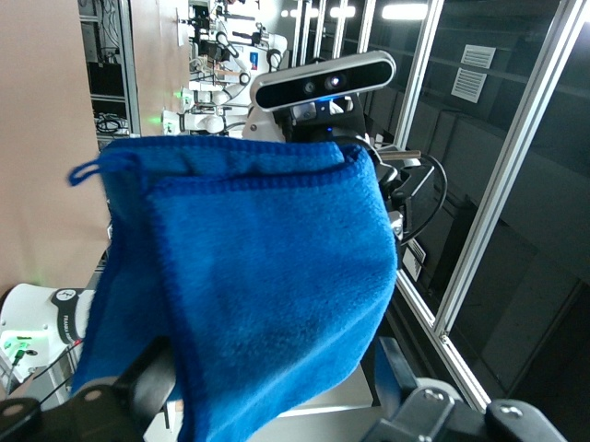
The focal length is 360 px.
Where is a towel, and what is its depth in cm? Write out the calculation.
Pixel: (253, 252)
Edge pixels: (96, 291), (392, 285)
Span in the image = √((392 − 96)² + (291 − 285)²) = 296 px
True span ≈ 12.9 cm
Depth = focal length × true span / span in the image = 360 × 12.9 / 296 = 15.7 cm
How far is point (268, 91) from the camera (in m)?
0.279
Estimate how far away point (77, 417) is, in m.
0.097
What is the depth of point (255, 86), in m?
0.277
